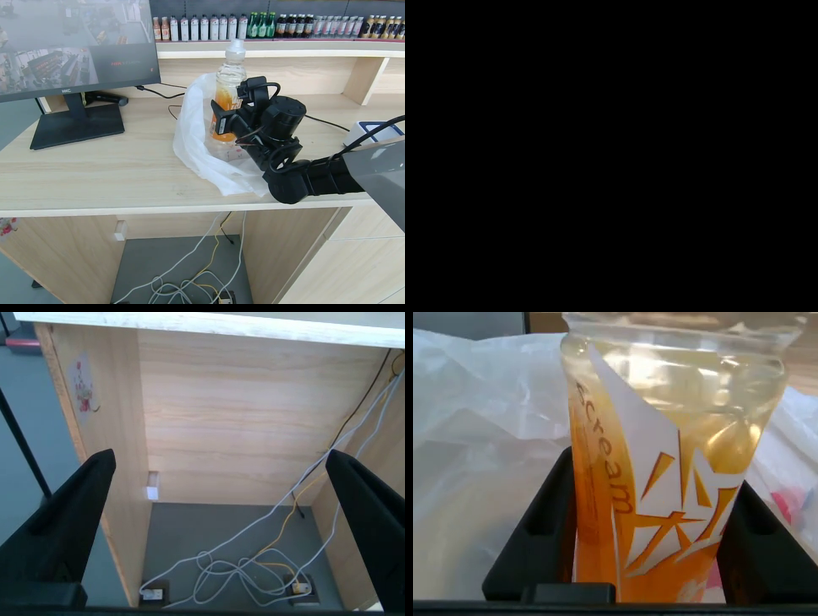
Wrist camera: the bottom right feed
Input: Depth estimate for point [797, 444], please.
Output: 15.7 cm
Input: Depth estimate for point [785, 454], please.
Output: 16.1 cm
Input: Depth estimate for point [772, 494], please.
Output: 17.6 cm
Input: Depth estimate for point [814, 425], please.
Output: 15.5 cm
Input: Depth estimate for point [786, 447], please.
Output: 16.0 cm
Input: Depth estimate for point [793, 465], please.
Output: 16.1 cm
